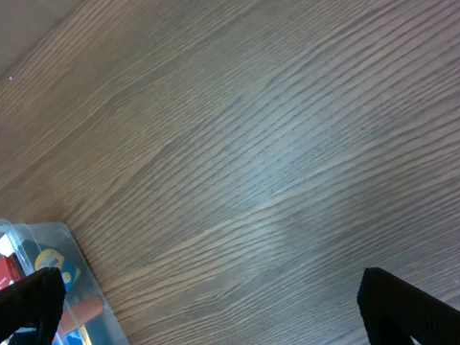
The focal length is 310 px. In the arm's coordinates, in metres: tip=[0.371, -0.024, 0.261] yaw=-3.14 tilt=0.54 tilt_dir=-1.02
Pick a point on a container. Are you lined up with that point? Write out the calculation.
Container: at (6, 239)
Where the gripper would land: (279, 207)
Offset right in the image: about -0.313 m
Offset up in the image: about -0.042 m
Image right, in the arm's axes = (cos(yaw), sin(yaw)) = (cos(-3.14), sin(-3.14)) = (-1.000, -0.002)
Image up, in the arm's axes = (-sin(yaw), cos(yaw)) = (0.002, -1.000)
Move = offset right * image right + offset up * image up = -0.313 * (-1.000, -0.002) + (-0.042) * (0.002, -1.000) = (0.313, 0.043) m
New position = tip + move = (0.371, -0.024) + (0.313, 0.043) = (0.684, 0.019) m
Length of the move = sqrt(0.313^2 + 0.043^2) = 0.316 m
Lined up (within 0.02 m)? 0.316 >= 0.02, so no
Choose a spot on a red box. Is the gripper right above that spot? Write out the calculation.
Red box: at (4, 273)
Where the gripper would land: (279, 207)
Offset right in the image: about -0.332 m
Offset up in the image: about -0.088 m
Image right, in the arm's axes = (cos(yaw), sin(yaw)) = (cos(-3.14), sin(-3.14)) = (-1.000, -0.002)
Image up, in the arm's axes = (-sin(yaw), cos(yaw)) = (0.002, -1.000)
Move = offset right * image right + offset up * image up = -0.332 * (-1.000, -0.002) + (-0.088) * (0.002, -1.000) = (0.332, 0.089) m
New position = tip + move = (0.371, -0.024) + (0.332, 0.089) = (0.703, 0.065) m
Length of the move = sqrt(0.332^2 + 0.089^2) = 0.344 m
Lined up (within 0.02 m)? 0.344 >= 0.02, so no
